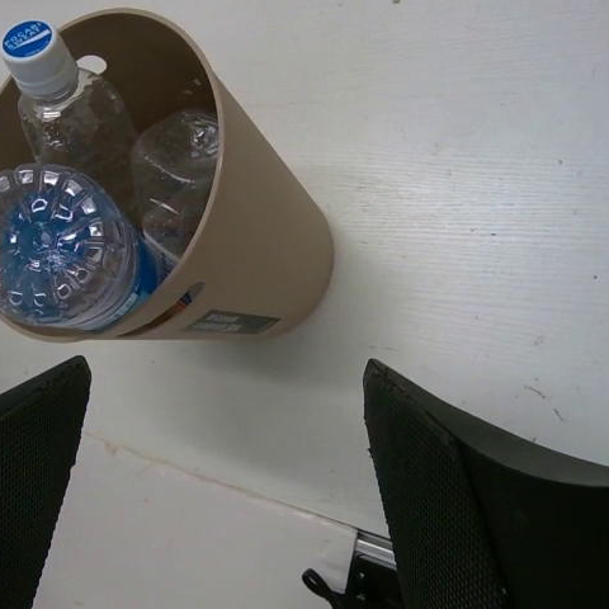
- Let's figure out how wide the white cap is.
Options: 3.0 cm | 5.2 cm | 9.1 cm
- 3.0 cm
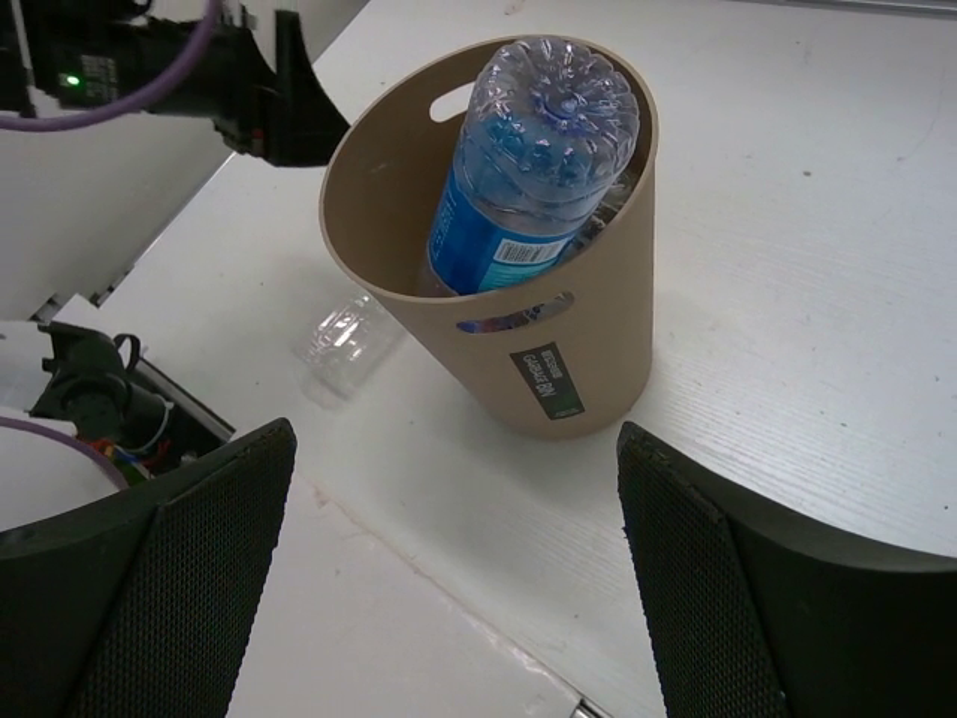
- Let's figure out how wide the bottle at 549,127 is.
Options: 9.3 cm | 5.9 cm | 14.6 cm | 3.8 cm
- 5.9 cm
